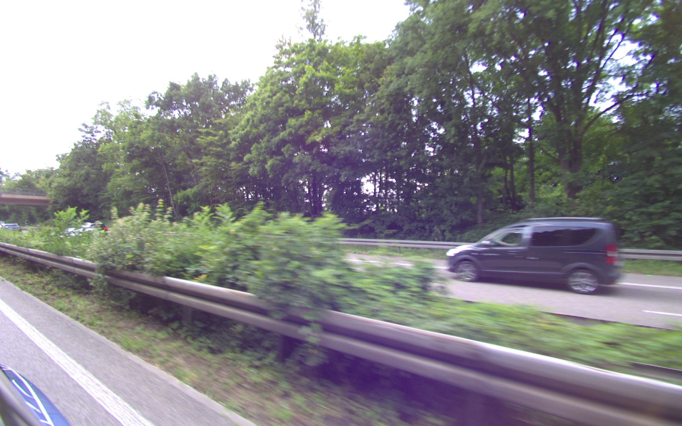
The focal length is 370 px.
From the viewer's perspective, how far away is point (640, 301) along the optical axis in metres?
8.26

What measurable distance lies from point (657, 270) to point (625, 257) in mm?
598

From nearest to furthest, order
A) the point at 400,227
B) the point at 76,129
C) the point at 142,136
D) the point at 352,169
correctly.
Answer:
the point at 352,169 → the point at 400,227 → the point at 142,136 → the point at 76,129

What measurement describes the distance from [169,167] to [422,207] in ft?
108

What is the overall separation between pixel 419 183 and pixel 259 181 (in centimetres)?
1415

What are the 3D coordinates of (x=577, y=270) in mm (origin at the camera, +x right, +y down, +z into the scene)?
(5696, 1361, 9106)

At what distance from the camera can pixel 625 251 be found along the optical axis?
854cm

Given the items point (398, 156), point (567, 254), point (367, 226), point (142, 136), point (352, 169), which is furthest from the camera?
point (142, 136)

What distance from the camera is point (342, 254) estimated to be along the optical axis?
2025 centimetres

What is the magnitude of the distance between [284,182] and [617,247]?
2262cm

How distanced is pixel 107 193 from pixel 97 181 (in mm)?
2244

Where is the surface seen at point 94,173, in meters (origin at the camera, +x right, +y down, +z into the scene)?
(-37.27, -5.87, 55.17)

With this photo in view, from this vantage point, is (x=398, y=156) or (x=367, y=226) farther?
(x=367, y=226)

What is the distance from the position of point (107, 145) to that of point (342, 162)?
52742mm

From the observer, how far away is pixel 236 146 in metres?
28.6

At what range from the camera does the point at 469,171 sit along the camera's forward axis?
19.6 meters

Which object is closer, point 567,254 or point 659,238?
point 659,238

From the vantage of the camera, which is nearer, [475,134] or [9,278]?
[9,278]

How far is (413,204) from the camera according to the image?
2185 centimetres

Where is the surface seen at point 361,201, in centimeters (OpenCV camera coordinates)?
(133, -68, 2374)

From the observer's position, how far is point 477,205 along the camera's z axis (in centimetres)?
2037

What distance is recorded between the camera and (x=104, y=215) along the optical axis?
196ft

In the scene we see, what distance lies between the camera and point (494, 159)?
61.6ft
